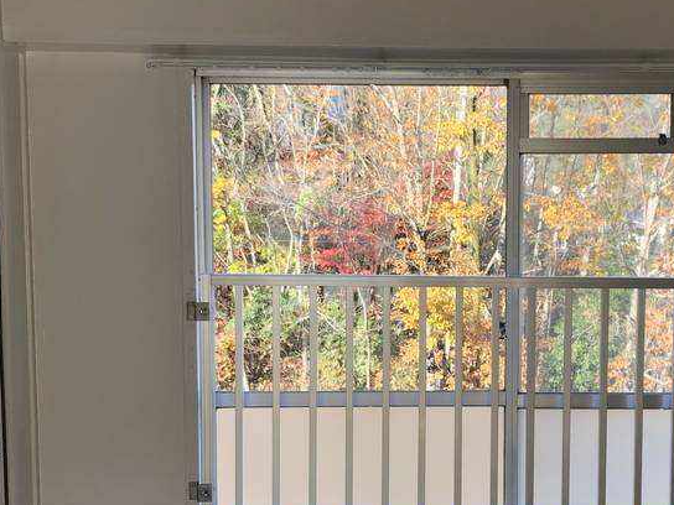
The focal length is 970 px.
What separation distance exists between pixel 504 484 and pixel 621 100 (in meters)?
1.25

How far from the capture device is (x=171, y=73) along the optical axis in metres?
2.99

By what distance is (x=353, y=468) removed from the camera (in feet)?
9.93

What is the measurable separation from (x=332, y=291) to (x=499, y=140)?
0.69 metres

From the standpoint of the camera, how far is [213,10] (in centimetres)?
289

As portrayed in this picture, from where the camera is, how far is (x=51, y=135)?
3.01 metres

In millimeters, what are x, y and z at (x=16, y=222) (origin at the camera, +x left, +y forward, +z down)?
(913, 2963, -80)

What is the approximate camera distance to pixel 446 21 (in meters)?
2.82

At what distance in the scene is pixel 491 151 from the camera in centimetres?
298

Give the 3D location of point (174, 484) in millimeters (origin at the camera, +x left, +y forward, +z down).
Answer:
(492, 3009, 713)

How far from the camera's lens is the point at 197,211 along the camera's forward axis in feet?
9.91

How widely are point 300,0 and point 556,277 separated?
1097 millimetres

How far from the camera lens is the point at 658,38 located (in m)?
2.76

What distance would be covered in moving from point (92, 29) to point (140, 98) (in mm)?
226

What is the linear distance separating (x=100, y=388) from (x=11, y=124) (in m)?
0.80

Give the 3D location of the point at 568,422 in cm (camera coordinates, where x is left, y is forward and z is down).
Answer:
(-72, 292, 53)

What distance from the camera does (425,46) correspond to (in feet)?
9.33

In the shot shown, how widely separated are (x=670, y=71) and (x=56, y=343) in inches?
79.3
